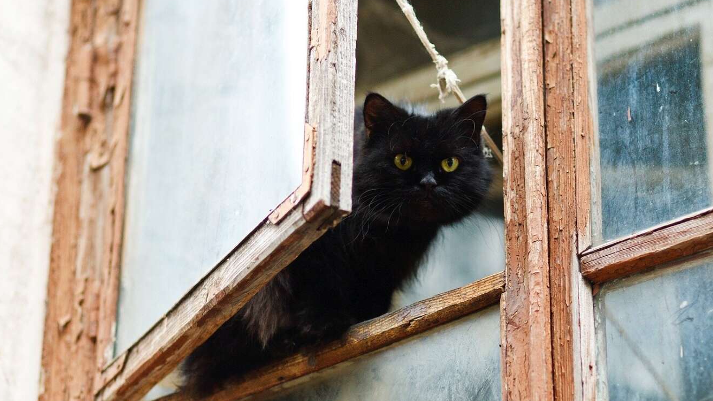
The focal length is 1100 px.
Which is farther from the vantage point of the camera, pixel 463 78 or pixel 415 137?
pixel 463 78

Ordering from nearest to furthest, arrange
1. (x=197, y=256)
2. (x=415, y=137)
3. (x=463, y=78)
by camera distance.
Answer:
(x=197, y=256)
(x=415, y=137)
(x=463, y=78)

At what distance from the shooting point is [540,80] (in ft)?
8.56

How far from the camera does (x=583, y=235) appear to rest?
7.80 ft

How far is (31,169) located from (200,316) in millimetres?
1137

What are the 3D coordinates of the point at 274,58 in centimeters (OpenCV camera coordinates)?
(-19, -32, 253)

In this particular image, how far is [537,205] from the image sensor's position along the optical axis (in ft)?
8.03

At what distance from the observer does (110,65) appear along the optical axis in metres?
3.58

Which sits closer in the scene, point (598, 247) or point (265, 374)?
point (598, 247)

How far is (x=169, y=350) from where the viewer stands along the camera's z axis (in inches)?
105

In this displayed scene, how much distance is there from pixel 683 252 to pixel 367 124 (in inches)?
50.8

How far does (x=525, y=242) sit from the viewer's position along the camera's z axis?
7.94 ft

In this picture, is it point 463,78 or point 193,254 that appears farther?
point 463,78

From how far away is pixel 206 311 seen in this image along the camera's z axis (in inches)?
97.5

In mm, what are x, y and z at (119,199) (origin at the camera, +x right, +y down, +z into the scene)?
(-703, -4, 3304)

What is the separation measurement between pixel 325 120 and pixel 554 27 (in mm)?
775

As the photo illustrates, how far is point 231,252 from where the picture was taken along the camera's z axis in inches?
94.4

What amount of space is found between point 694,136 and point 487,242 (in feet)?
6.36

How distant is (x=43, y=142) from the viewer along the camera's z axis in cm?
345

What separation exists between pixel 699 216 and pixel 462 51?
2516 millimetres

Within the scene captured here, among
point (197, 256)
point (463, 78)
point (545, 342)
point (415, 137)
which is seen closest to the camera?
point (545, 342)

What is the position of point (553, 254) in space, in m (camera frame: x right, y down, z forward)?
(0.43, 0.12, 2.39)

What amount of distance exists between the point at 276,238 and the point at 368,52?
2621 millimetres
